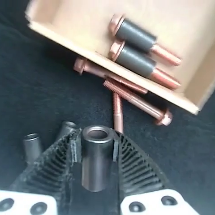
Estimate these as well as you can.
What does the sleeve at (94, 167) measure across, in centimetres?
1.9 centimetres
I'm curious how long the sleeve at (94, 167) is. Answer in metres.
0.042 metres
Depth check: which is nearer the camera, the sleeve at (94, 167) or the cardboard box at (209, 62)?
the sleeve
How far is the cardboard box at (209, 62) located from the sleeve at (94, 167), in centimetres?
14.5 centimetres
